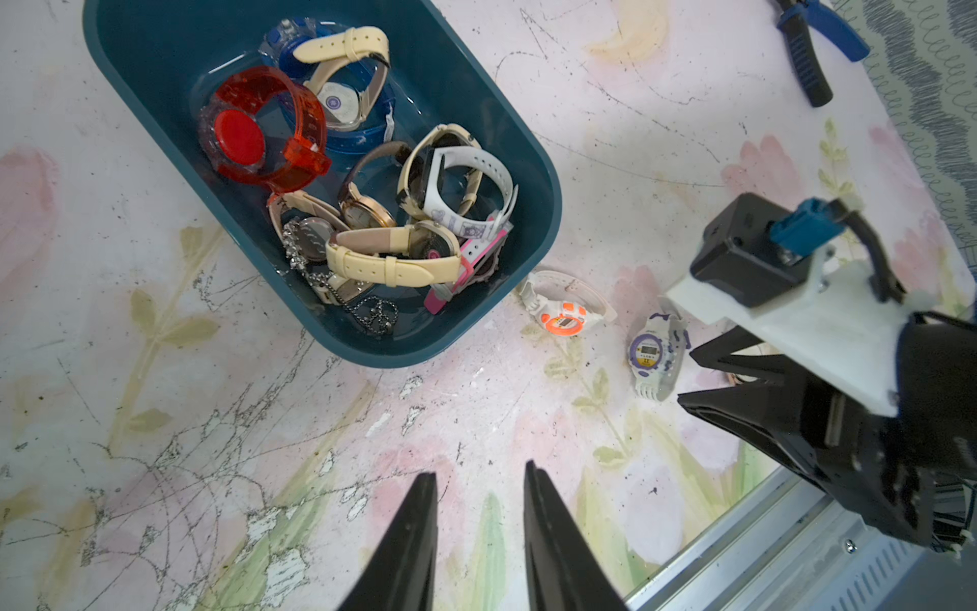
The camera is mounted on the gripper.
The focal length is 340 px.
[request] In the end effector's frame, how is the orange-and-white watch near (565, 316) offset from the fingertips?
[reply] Right by 5.8 cm, down by 2.9 cm, forward by 14.2 cm
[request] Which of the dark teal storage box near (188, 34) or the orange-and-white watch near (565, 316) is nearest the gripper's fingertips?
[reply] The orange-and-white watch
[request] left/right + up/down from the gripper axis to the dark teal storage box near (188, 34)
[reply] Left by 17.7 cm, up by 12.8 cm
